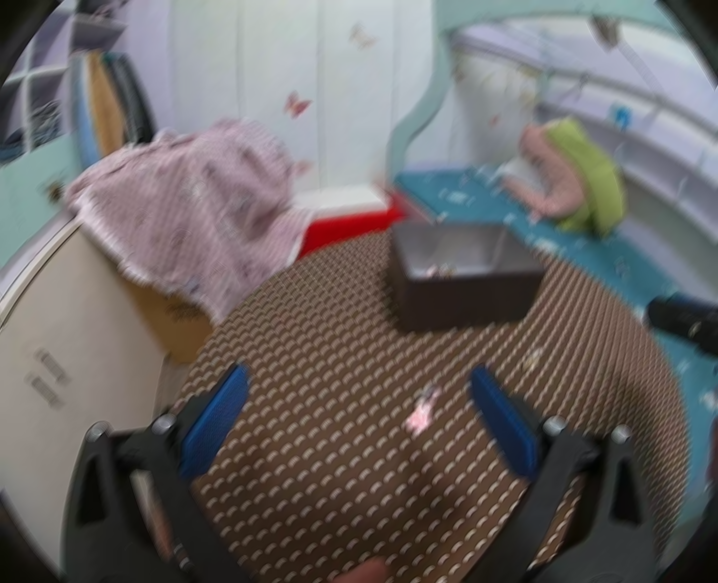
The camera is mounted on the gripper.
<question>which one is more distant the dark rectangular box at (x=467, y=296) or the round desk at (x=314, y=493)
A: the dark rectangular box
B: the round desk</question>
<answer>A: the dark rectangular box</answer>
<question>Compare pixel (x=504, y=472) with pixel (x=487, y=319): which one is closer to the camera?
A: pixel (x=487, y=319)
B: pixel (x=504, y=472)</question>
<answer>B: pixel (x=504, y=472)</answer>
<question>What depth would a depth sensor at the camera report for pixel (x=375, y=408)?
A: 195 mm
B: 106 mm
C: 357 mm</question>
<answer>A: 195 mm</answer>
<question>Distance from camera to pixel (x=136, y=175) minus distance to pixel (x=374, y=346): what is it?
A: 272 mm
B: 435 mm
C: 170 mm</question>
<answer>A: 272 mm</answer>
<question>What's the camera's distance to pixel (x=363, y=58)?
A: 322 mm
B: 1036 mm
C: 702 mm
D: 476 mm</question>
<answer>B: 1036 mm</answer>
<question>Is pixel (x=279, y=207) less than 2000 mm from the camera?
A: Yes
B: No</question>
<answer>A: Yes</answer>
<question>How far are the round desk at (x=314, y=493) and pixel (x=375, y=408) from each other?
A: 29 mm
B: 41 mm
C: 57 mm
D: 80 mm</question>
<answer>D: 80 mm</answer>
